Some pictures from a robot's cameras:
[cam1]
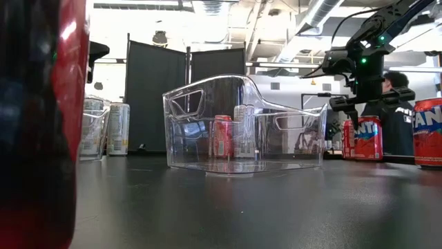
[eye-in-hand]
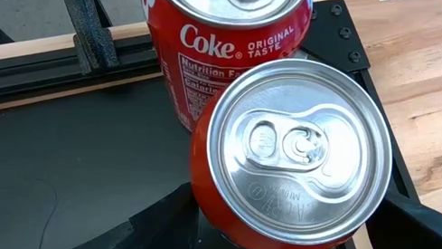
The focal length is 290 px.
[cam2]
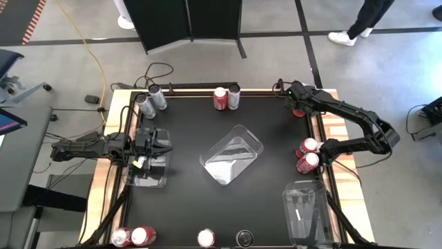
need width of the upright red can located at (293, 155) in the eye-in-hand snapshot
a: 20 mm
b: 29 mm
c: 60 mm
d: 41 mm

c

